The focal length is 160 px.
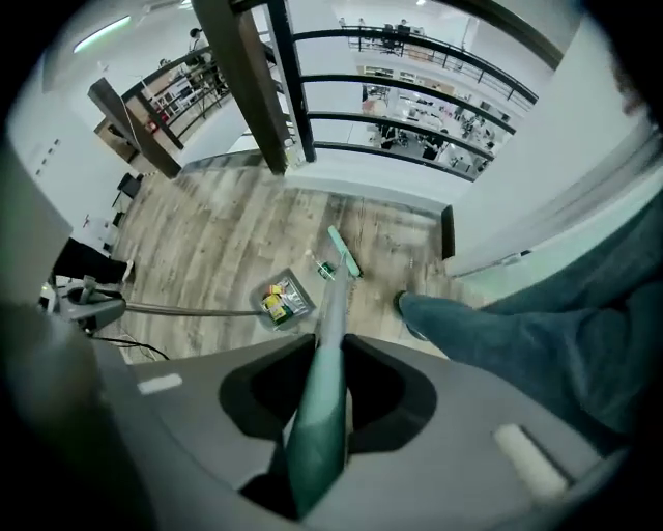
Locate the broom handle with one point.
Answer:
(329, 341)

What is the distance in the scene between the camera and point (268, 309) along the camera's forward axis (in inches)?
28.37

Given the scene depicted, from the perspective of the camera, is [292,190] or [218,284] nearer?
[218,284]

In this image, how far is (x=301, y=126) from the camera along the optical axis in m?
0.626

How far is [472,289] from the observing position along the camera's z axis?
26.93 inches

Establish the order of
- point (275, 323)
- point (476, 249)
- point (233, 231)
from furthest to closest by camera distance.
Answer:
1. point (233, 231)
2. point (275, 323)
3. point (476, 249)

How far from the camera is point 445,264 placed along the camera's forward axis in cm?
72.0

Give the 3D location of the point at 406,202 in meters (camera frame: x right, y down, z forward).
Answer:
(0.430, -0.332, 0.825)

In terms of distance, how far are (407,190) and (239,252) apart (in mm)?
994

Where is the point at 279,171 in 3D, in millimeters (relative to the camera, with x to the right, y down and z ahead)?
(-344, -580, 918)

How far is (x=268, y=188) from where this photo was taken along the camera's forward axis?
36.66 inches

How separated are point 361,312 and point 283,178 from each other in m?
0.937

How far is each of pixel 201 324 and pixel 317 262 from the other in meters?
0.765

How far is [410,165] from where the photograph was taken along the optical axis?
813 millimetres

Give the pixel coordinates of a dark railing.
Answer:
(414, 93)

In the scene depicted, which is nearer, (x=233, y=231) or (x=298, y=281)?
(x=298, y=281)

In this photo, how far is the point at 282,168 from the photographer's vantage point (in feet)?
2.908

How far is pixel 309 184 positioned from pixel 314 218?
0.228 metres

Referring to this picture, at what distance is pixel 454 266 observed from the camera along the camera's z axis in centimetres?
66.1
